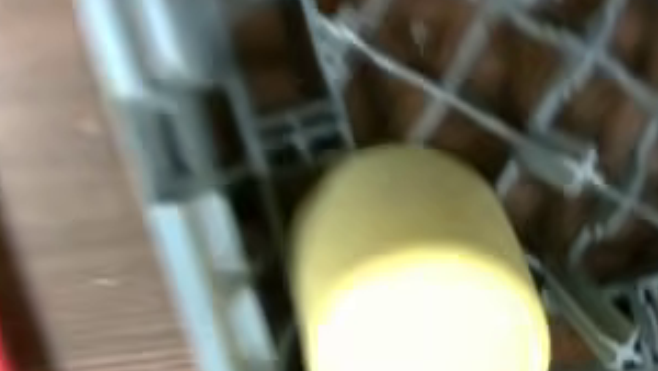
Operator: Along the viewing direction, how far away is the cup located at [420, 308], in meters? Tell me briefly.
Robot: The cup located at [420, 308] appears at a camera distance of 0.159 m.
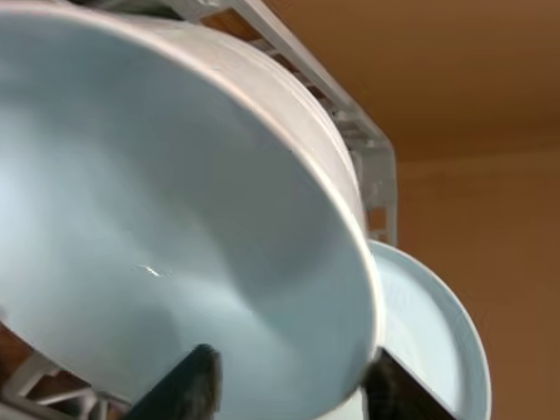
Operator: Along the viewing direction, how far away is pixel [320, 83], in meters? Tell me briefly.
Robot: Pixel [320, 83] appears at a camera distance of 0.314 m.
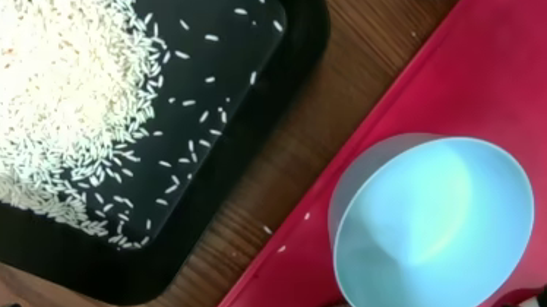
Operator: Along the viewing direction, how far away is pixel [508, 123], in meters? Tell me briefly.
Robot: Pixel [508, 123] appears at a camera distance of 0.303 m.
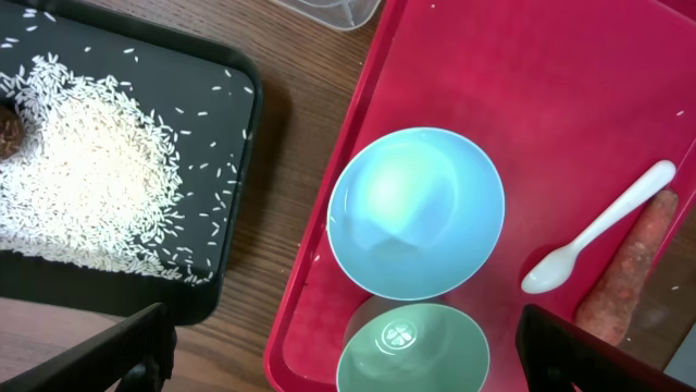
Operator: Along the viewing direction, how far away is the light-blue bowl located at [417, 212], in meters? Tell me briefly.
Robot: The light-blue bowl located at [417, 212] appears at a camera distance of 0.279 m.
